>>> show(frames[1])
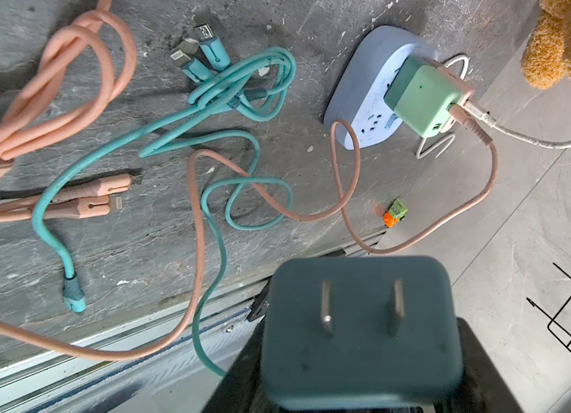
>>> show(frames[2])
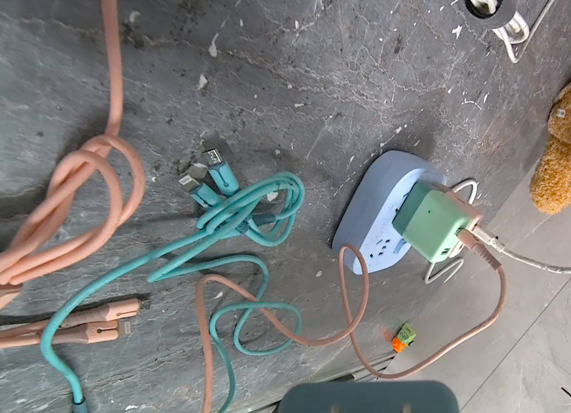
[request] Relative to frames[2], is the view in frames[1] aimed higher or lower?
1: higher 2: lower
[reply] 2
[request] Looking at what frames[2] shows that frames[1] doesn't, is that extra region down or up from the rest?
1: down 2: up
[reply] 2
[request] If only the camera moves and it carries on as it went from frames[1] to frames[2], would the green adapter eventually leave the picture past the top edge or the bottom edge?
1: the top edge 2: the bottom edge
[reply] 2
